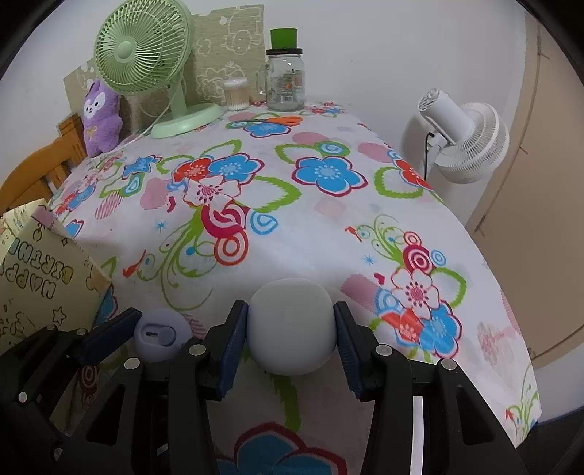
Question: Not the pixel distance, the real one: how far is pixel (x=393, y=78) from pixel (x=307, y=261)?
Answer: Approx. 64.5 centimeters.

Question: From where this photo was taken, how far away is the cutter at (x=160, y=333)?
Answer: Approx. 11.5 centimeters.

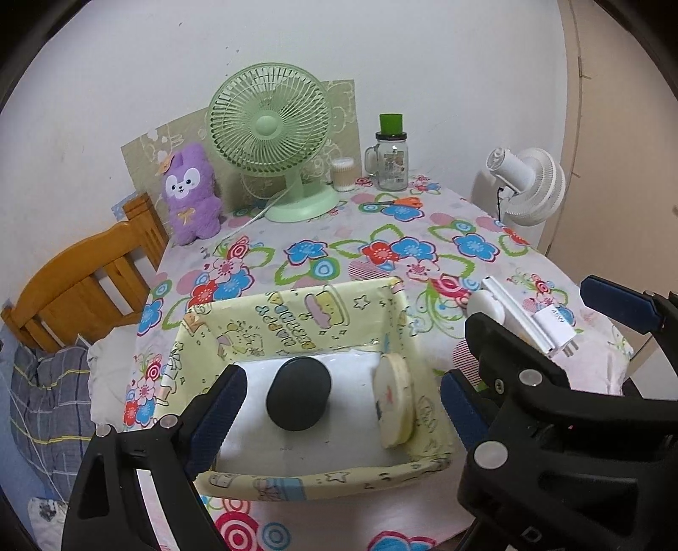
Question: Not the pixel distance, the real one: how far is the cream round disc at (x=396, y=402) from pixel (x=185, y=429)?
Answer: Approx. 13.3 centimeters.

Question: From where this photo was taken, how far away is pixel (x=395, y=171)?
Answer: Approx. 53.9 centimeters.

